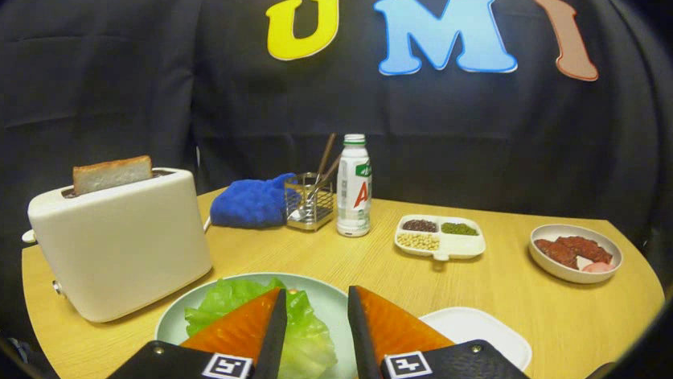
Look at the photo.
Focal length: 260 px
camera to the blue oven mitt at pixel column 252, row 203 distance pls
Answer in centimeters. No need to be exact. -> 49 cm
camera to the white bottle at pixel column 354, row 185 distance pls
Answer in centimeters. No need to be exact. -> 45 cm
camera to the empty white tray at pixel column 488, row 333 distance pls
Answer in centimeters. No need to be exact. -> 20 cm
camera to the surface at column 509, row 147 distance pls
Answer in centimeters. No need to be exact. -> 53 cm
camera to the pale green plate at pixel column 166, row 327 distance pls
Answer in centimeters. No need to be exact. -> 17 cm
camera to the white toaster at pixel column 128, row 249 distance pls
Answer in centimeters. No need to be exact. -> 20 cm
